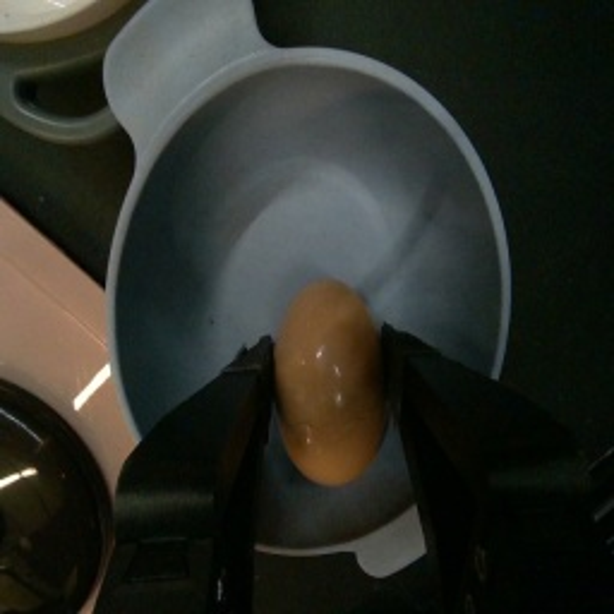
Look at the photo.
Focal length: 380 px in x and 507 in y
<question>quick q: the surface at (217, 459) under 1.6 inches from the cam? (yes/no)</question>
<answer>No.</answer>
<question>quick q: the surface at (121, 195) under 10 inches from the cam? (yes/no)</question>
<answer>Yes.</answer>
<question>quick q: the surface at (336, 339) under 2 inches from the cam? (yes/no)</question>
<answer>No.</answer>
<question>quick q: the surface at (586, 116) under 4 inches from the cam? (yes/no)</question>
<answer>No.</answer>
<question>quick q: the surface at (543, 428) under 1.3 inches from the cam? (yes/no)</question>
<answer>No.</answer>
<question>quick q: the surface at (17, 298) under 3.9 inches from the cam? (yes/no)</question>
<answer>No.</answer>
